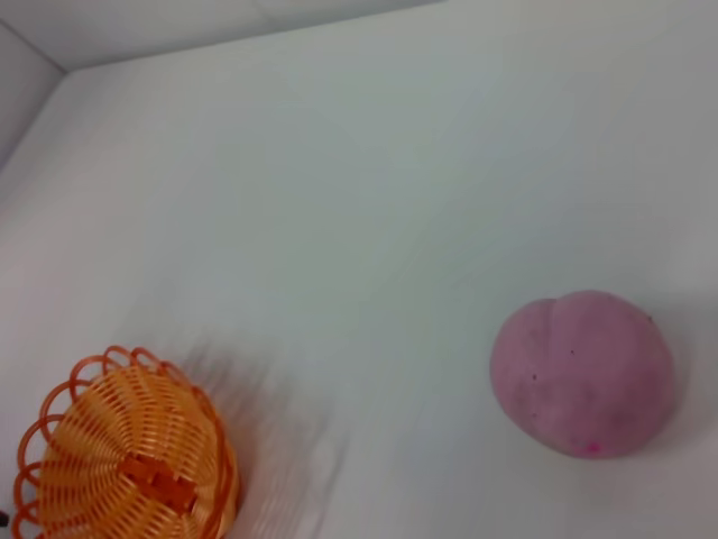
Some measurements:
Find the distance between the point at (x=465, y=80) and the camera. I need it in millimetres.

roughly 424 mm

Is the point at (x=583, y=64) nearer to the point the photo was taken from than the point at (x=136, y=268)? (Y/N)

Y

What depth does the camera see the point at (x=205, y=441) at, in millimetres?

roughly 377 mm

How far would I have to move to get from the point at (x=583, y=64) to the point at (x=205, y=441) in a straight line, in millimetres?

roughly 293 mm

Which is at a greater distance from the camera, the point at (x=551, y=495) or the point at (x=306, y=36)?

the point at (x=306, y=36)

